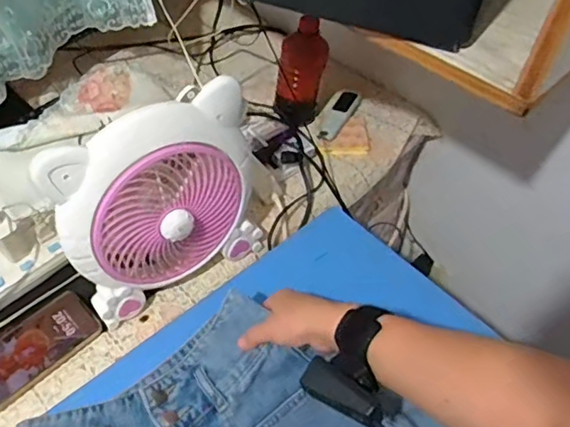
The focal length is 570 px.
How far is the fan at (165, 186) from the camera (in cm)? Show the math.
Edge pixels: (65, 255), (265, 166)
Actual size ≈ 25.2 cm
Apparent size = √((265 − 65)² + (255 − 166)²) = 219 px
Depth = focal length × actual size / apparent size = 570 × 25.2 / 219 = 65.6 cm
